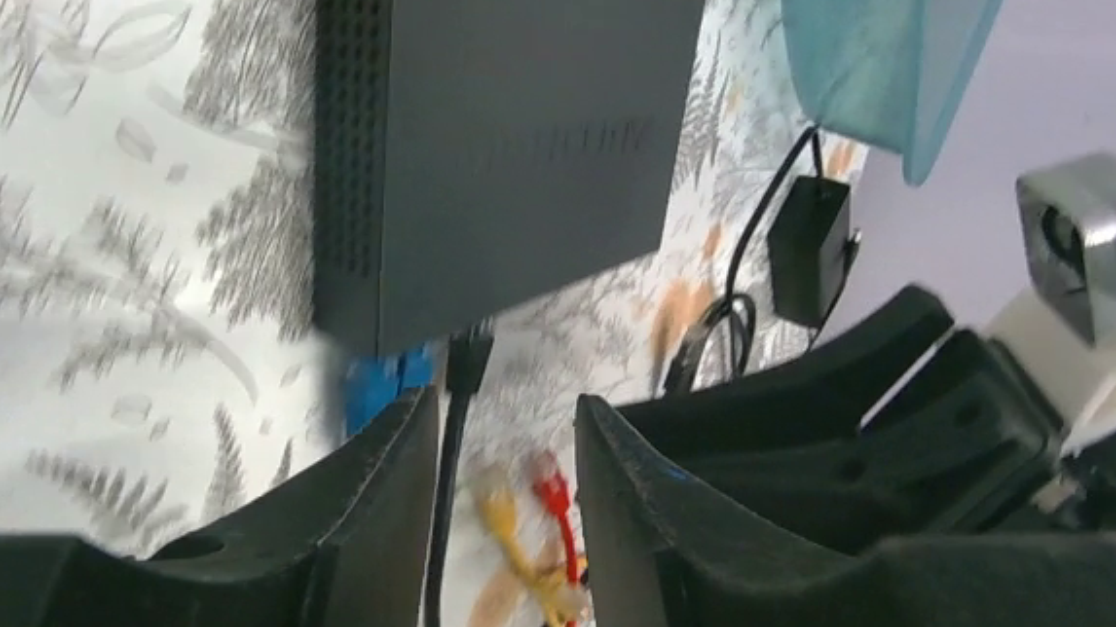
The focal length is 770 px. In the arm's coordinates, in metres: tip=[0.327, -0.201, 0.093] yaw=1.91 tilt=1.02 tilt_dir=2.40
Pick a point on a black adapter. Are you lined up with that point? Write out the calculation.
Black adapter: at (809, 236)
Going straight down, the gripper lands at: (257, 311)
Offset right in the image: about 0.402 m
Offset up in the image: about -0.096 m (as if seen from straight overhead; perspective puts the point's pixel above the landing spot)
Image right, in the arm's axes = (cos(yaw), sin(yaw)) = (cos(1.91), sin(1.91)) = (-0.333, 0.943)
Image up, in the arm's axes = (-sin(yaw), cos(yaw)) = (-0.943, -0.333)
Move = offset right * image right + offset up * image up = 0.402 * (-0.333, 0.943) + (-0.096) * (-0.943, -0.333) = (-0.043, 0.411) m
New position = tip + move = (0.327, -0.201) + (-0.043, 0.411) = (0.284, 0.210) m
Distance to move = sqrt((-0.043)^2 + 0.411^2) = 0.413 m
Lined up (within 0.02 m)? 0.413 >= 0.02, so no
